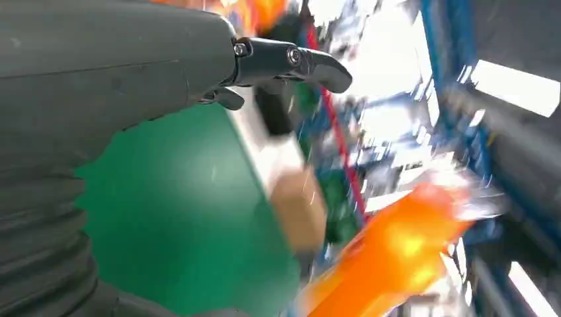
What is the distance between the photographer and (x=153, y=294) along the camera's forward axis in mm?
425

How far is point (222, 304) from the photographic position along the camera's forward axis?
22.21 inches
